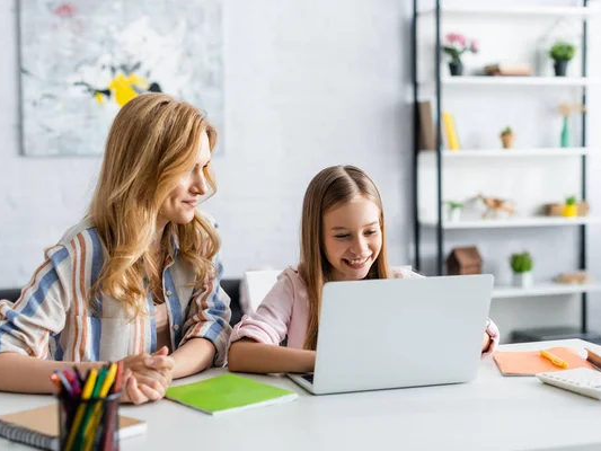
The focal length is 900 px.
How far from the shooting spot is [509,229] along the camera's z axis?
418cm

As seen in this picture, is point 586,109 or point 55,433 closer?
point 55,433

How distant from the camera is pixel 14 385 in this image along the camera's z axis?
4.99 ft

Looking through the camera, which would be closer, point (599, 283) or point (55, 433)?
point (55, 433)

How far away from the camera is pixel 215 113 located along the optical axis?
3721 millimetres

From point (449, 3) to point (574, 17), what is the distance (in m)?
0.62

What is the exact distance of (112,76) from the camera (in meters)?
3.57

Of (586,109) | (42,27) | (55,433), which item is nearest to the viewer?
(55,433)

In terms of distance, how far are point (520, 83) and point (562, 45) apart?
24 centimetres

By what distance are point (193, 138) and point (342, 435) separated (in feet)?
2.29

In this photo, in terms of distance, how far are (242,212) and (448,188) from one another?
0.96m

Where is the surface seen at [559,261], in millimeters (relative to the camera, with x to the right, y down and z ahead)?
(1242, 170, 4298)

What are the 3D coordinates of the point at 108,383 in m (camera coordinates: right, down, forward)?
(-0.24, 0.19, 1.10)

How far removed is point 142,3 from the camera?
11.8 ft

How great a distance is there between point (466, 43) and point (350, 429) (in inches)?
118

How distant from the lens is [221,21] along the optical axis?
3.70 meters

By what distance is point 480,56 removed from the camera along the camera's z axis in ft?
13.4

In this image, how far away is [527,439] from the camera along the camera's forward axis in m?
1.23

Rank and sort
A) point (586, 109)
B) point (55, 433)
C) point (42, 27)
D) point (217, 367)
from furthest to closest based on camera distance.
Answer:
point (586, 109) > point (42, 27) > point (217, 367) > point (55, 433)

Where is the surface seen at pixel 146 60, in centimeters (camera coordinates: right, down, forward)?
(-62, -67, 361)

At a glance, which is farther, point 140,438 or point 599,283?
point 599,283

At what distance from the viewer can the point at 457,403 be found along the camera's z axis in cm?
143

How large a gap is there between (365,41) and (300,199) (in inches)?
29.7
